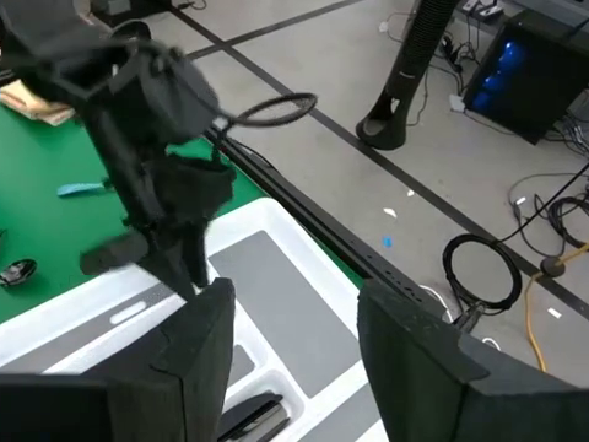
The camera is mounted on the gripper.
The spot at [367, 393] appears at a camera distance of 43.7 centimetres.
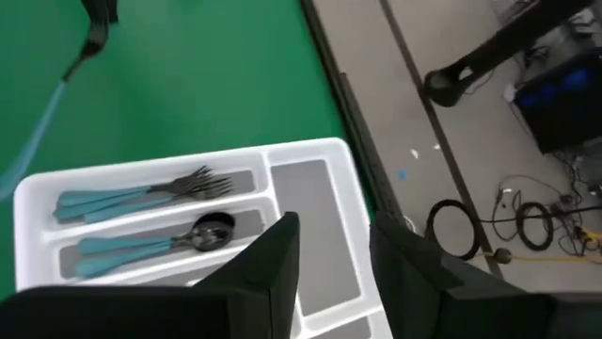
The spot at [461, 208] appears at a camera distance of 135.4 centimetres.
